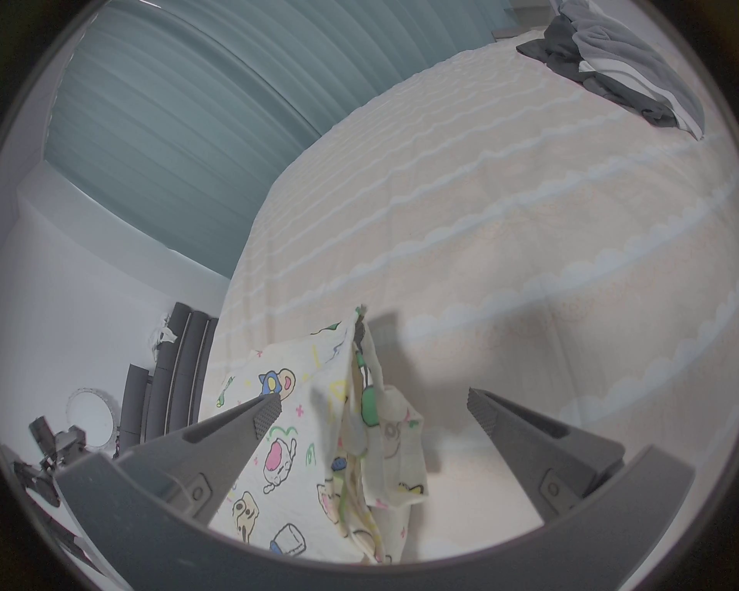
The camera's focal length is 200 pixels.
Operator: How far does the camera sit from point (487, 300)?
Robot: 4.8 inches
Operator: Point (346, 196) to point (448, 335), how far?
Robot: 10.9 inches
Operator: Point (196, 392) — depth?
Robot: 47.8 inches
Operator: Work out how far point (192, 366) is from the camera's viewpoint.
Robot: 50.2 inches
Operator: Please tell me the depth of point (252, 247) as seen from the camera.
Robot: 22.2 inches
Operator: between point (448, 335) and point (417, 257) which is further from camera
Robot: point (417, 257)
